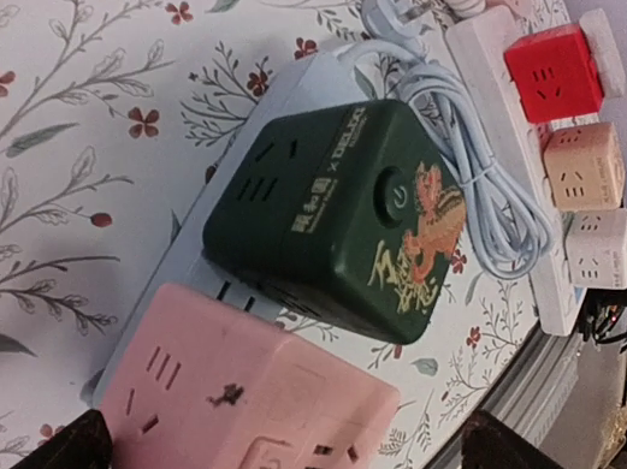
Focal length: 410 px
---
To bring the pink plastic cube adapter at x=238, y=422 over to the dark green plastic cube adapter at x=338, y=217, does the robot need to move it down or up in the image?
Up
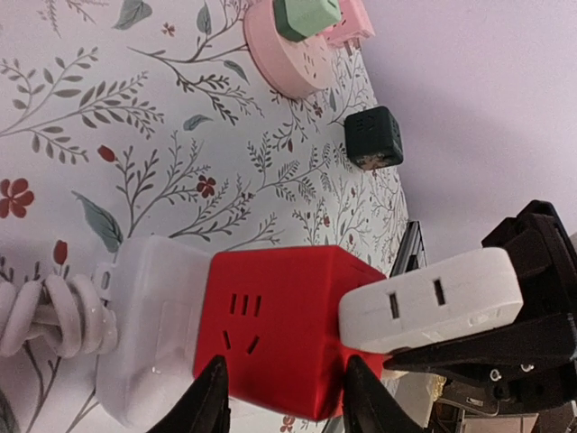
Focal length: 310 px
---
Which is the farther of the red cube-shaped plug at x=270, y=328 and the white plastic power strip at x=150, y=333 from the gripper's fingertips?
The white plastic power strip
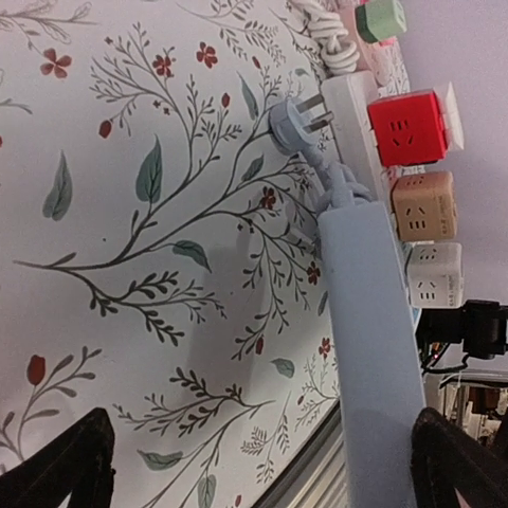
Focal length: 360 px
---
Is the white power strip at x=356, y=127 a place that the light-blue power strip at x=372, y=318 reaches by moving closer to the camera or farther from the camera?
Farther
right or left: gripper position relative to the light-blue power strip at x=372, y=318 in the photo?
Left
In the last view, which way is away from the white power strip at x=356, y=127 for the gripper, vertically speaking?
Down
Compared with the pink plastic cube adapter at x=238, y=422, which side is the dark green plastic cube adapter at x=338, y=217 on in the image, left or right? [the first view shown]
Right
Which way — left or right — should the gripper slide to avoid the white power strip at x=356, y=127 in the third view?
Left
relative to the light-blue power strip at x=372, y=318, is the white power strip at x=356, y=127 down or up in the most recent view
Up
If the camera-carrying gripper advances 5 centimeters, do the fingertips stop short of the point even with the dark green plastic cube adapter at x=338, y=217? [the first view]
Nope
